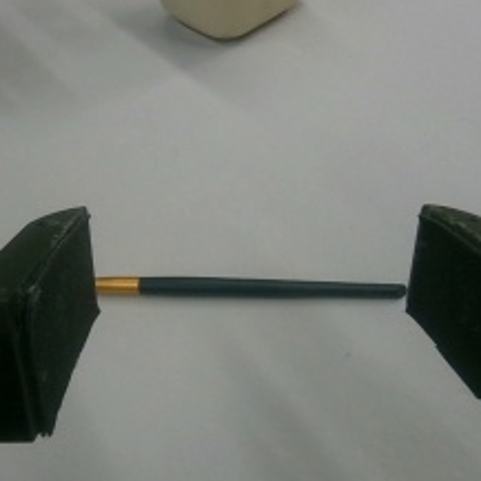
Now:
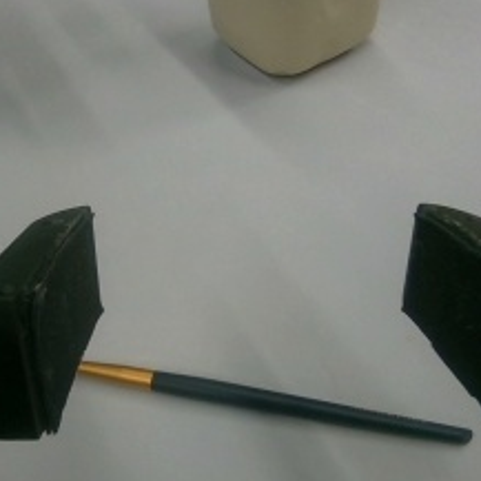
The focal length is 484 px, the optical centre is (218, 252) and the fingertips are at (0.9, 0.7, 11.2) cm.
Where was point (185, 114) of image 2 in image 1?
[144, 79]
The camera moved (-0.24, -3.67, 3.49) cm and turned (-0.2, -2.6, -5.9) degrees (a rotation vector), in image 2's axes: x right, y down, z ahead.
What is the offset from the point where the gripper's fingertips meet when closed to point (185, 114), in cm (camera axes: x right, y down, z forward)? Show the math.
Match in image 1: (144, 79)
Lens distortion: small
With the camera's turn undone = (144, 79) rotated by (0.2, 2.6, 5.9) degrees = (184, 72)
Disparity in y = 72 - 114 = -42 px
Pixels from centre = 72 - 252 = -180 px
Depth = (focal length * move down - pixels from centre * move ahead) / disparity = (484 * (-3.67) - (-180) * 3.49) / (-42) = (-1776.28 - (-628.2)) / (-42) = -1148.08 / (-42) = 27.3 cm
Right of the camera = (x - centre x) * depth / focal length = (185 - 218) * 27.3 / 484 = -1.9 cm
Down from the camera = (y - centre y) * depth / focal length = (114 - 252) * 27.3 / 484 = -7.8 cm
From the fingertips = (right, down, depth) - fingertips = (-1.9, -7.8, 27.3) - (0.9, 0.7, 11.2) = (-2.8, -8.5, 16.1) cm
Between the fingers? no
